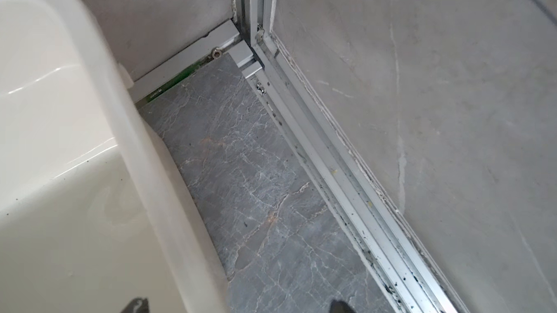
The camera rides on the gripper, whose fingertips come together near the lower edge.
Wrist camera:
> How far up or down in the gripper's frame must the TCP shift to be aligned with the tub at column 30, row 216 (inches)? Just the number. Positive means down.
4
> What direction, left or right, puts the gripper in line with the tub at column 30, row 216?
left
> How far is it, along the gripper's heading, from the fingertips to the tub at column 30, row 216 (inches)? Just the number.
6
